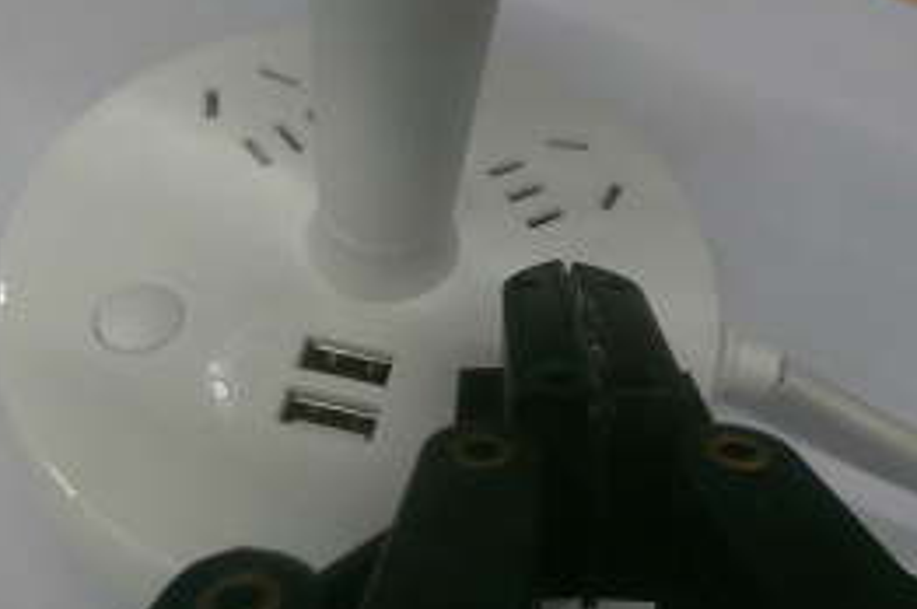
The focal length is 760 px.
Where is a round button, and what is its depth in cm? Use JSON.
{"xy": [141, 316], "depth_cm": 11.2}
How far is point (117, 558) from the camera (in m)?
0.096
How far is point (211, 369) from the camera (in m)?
0.109
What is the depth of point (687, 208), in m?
0.144
